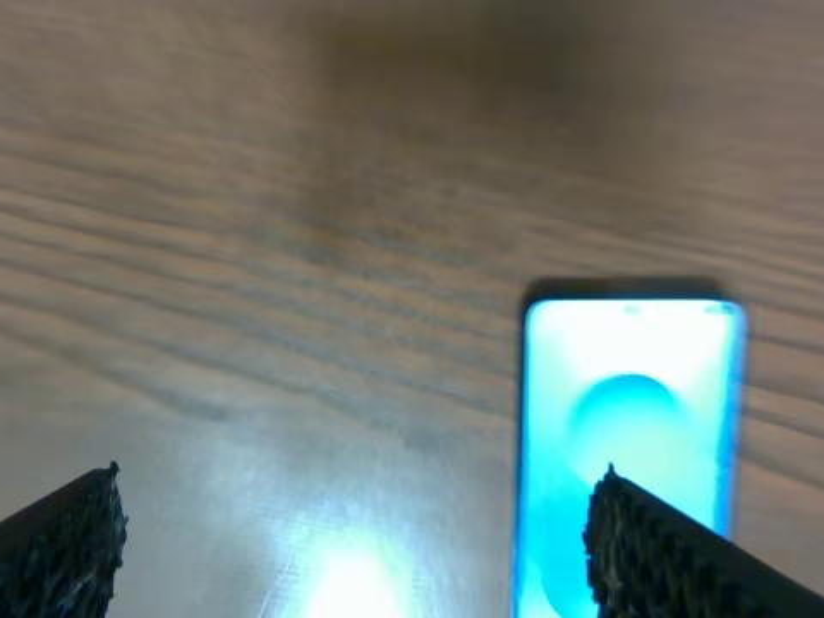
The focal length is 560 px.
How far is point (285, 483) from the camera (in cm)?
21.0
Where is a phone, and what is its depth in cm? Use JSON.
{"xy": [634, 342], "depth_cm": 19.4}
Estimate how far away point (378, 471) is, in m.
0.209
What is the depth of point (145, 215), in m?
0.200
